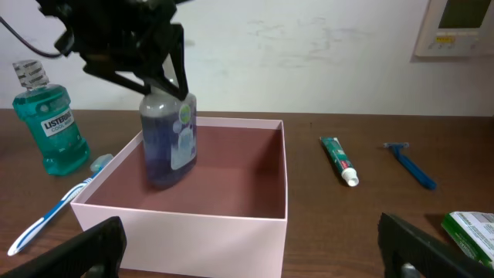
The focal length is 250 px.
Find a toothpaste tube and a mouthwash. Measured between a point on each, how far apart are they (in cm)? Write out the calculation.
Toothpaste tube: at (329, 142), depth: about 46.7 cm
Mouthwash: at (42, 108), depth: about 36.0 cm
Difference across the image: about 45.6 cm
Depth difference = 46.7 - 36.0 = 10.7 cm
Straight-line distance = sqrt(difference across the image^2 + depth difference^2) = sqrt(45.6^2 + 10.7^2) = 46.8 cm
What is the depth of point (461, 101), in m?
0.587
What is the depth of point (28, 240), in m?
0.290
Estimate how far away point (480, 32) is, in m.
0.502
